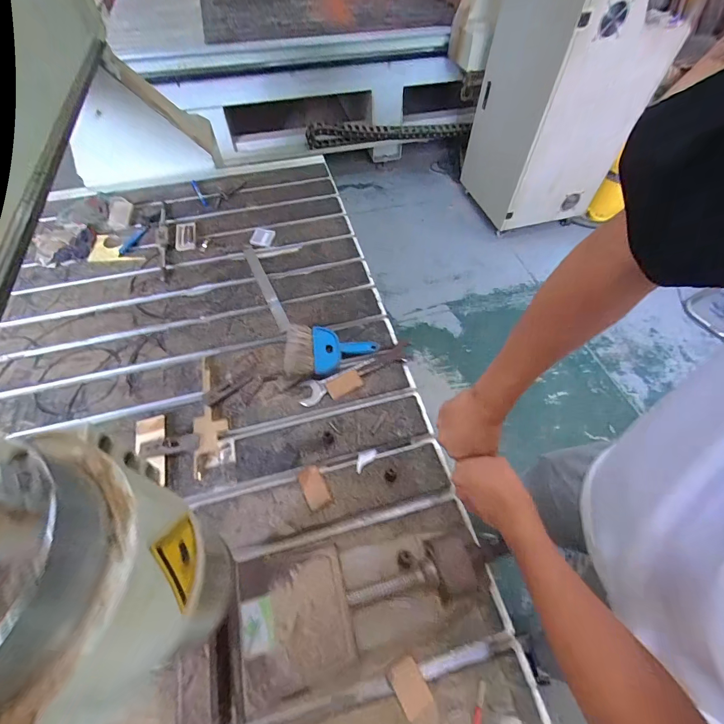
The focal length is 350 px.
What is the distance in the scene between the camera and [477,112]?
236.8 cm

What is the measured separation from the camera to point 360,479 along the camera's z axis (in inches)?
23.70

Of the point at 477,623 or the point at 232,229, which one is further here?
the point at 232,229

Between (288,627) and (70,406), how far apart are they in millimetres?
585

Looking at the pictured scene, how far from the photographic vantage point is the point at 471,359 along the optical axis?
5.457 ft

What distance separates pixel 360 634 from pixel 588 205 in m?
2.560

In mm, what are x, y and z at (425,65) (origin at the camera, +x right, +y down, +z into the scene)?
(361, -1673, 1999)

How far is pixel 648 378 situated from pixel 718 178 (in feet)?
5.735

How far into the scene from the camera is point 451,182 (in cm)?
233.4

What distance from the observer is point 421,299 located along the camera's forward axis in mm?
1866

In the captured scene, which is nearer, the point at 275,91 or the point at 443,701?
the point at 443,701

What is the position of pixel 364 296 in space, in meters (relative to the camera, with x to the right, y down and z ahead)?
(0.005, -0.156, 0.841)

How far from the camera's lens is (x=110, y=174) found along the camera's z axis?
111.1 cm

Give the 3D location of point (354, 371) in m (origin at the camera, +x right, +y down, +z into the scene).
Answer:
(-0.014, 0.019, 0.709)

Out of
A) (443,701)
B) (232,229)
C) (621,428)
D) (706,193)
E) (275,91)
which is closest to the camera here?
(706,193)

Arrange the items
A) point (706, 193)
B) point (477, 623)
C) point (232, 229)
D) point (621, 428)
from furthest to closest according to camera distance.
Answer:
1. point (621, 428)
2. point (232, 229)
3. point (477, 623)
4. point (706, 193)

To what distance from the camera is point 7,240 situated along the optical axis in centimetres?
43.0

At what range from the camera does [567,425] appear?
4.952 feet

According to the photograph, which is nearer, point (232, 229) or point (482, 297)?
point (232, 229)

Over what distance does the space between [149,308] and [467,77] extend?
2301mm

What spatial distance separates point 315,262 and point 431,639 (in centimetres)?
80.1

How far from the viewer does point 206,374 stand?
710 mm

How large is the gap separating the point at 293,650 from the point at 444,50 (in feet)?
9.316
